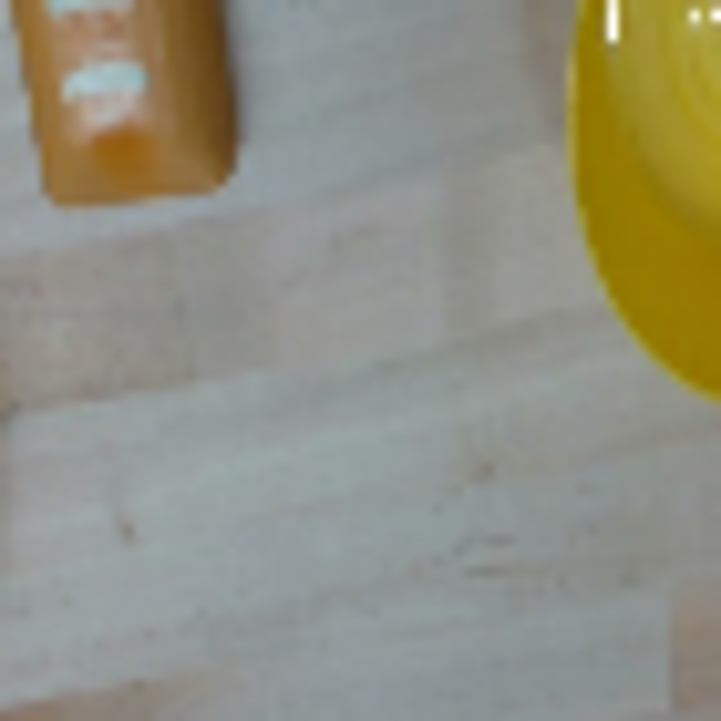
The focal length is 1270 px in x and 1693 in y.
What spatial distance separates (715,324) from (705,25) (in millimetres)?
58

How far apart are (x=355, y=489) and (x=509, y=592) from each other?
2.13 inches

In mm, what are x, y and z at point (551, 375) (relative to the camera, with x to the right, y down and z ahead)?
(55, 3, 363)

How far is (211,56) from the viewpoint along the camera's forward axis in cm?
32.7

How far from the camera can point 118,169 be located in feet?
1.059

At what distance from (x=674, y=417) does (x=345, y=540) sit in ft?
0.332

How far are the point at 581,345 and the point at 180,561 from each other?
0.428 ft

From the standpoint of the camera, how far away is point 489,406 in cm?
36.7

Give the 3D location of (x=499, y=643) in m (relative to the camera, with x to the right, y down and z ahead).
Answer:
(0.043, 0.066, 0.392)

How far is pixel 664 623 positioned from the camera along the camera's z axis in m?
0.388

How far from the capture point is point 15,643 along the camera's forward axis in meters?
0.398

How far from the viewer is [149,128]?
1.049 ft

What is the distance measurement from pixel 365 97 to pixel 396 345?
54 mm

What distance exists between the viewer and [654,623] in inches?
15.29

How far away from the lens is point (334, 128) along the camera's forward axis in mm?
343

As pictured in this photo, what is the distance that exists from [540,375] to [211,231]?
3.86 inches

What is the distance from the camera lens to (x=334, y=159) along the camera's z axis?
0.346 metres

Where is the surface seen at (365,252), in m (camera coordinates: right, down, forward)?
(0.001, -0.022, 0.354)
